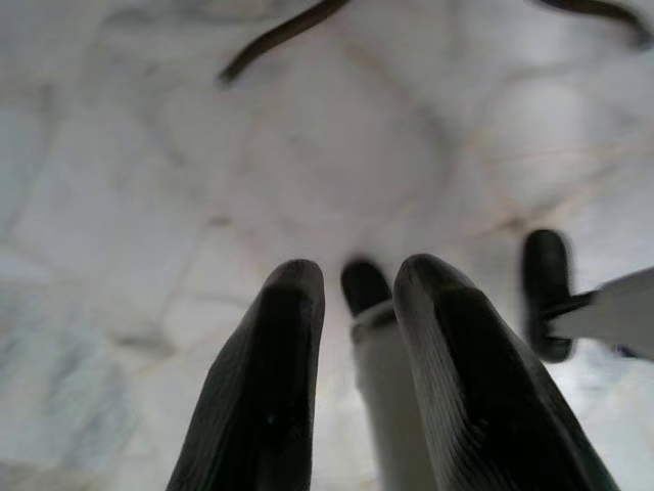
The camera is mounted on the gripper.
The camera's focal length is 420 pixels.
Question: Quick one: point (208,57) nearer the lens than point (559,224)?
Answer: no

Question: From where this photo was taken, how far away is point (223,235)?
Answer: ~692mm

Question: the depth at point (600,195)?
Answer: ~622mm

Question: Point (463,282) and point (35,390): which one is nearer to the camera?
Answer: point (463,282)

